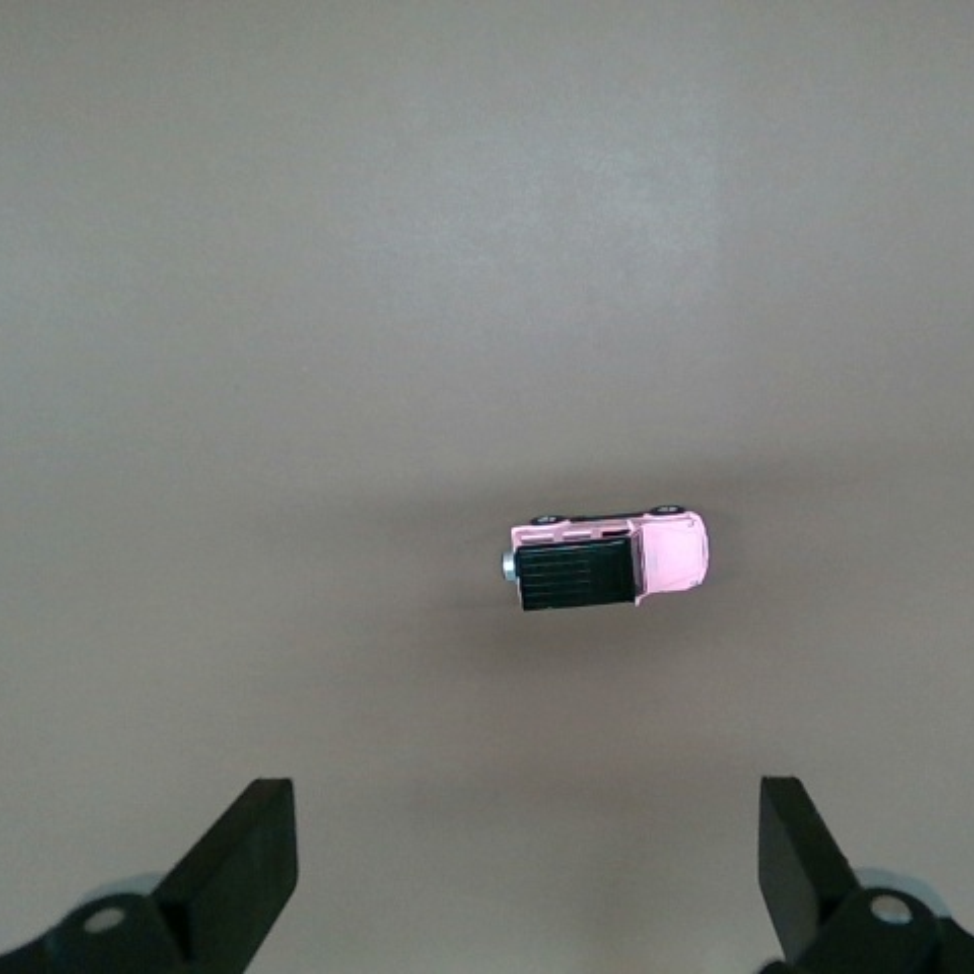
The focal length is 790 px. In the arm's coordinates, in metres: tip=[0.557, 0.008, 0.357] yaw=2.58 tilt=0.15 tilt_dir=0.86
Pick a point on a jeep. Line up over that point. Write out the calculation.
Jeep: pixel (603, 561)
Spot straight below the gripper: (574, 464)
Offset right in the picture ≈ 0.018 m
Offset up in the picture ≈ -0.043 m
Picture right, in the arm's axes = (cos(yaw), sin(yaw)) = (cos(2.58), sin(2.58)) = (-0.846, 0.533)
Picture up, in the arm's axes = (-sin(yaw), cos(yaw)) = (-0.533, -0.846)
Move = offset right × picture right + offset up × picture up = 0.018 × (-0.846, 0.533) + (-0.043) × (-0.533, -0.846) = (0.008, 0.046) m
New position = tip + move = (0.557, 0.008) + (0.008, 0.046) = (0.565, 0.054) m
Distance to move = √(0.008² + 0.046²) = 0.047 m
Lined up to begin with (within 0.02 m)? 0.047 ≥ 0.02, so no
